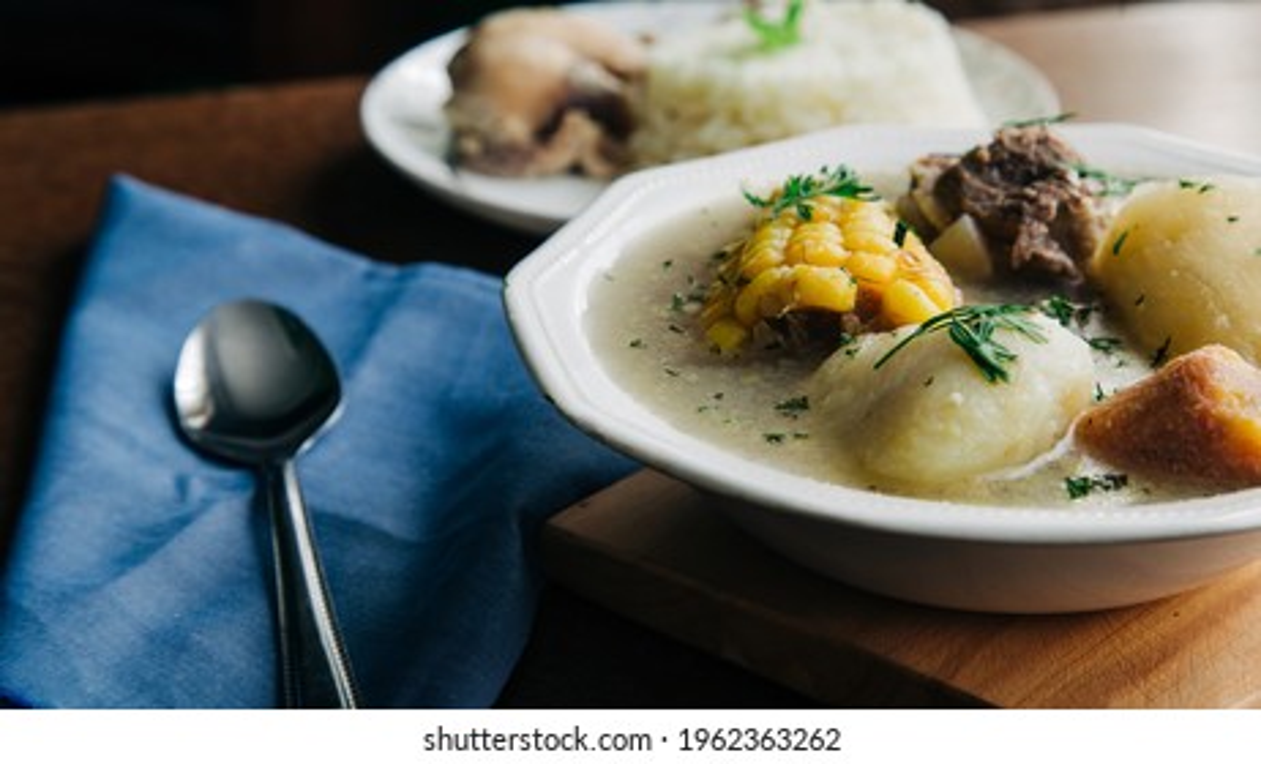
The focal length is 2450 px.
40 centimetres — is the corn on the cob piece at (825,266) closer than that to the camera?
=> Nope.
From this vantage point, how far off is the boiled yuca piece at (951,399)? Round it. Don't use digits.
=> Fifty-six centimetres.
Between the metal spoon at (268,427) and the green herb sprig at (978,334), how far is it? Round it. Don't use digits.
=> Twenty-three centimetres.
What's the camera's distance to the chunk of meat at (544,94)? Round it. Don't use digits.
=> Ninety-one centimetres.
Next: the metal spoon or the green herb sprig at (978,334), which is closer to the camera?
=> The green herb sprig.
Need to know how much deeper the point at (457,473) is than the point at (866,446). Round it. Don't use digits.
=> Twelve centimetres.
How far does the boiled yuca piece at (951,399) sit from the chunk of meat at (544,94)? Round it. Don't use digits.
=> Thirty-eight centimetres.
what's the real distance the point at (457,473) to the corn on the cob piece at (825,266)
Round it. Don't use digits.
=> Fourteen centimetres.
